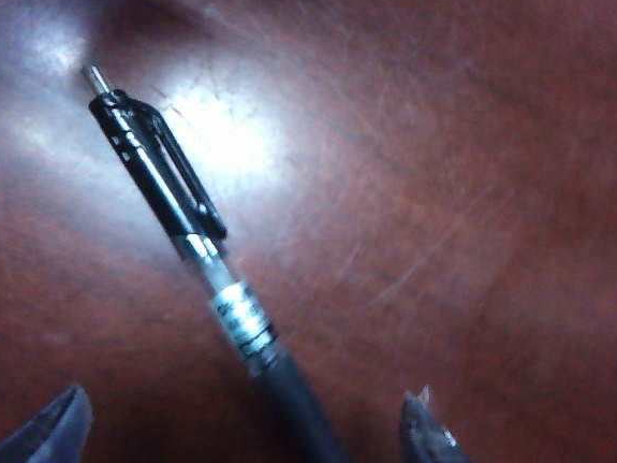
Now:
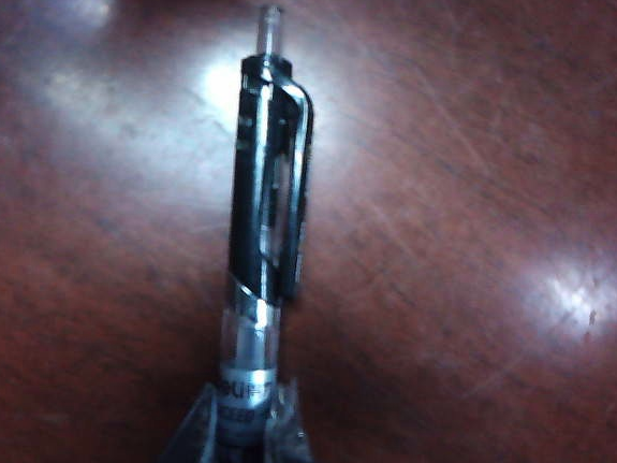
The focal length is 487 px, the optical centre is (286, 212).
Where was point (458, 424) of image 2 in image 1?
[369, 324]
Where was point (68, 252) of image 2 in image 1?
[65, 211]
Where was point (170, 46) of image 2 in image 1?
[137, 55]
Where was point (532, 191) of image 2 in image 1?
[410, 150]
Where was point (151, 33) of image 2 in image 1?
[123, 47]
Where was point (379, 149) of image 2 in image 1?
[297, 124]
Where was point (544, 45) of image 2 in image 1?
[411, 46]
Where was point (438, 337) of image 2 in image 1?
[349, 260]
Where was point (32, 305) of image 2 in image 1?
[39, 252]
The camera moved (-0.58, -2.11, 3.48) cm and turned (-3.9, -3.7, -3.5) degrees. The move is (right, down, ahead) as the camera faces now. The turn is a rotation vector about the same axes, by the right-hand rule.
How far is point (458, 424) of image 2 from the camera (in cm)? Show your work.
In image 1: (369, 324)
Lens distortion: small
With the camera's turn undone = (369, 324) rotated by (3.9, 3.7, 3.5) degrees = (394, 297)
Disparity in y = 297 − 424 = -127 px
Pixels from centre = 297 − 212 = 85 px
Depth = (focal length × move down − pixels from centre × move ahead) / disparity = (487 × (-2.11) − 85 × 3.48) / (-127) = (-1027.57 − 295.8) / (-127) = -1323.37 / (-127) = 10.4 cm
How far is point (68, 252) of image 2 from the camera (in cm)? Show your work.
In image 1: (65, 211)
Lens distortion: small
With the camera's turn undone = (65, 211) rotated by (3.9, 3.7, 3.5) degrees = (103, 166)
Disparity in y = 166 − 252 = -86 px
Pixels from centre = 166 − 212 = -46 px
Depth = (focal length × move down − pixels from centre × move ahead) / disparity = (487 × (-2.11) − (-46) × 3.48) / (-86) = (-1027.57 − (-160.08)) / (-86) = -867.49 / (-86) = 10.1 cm
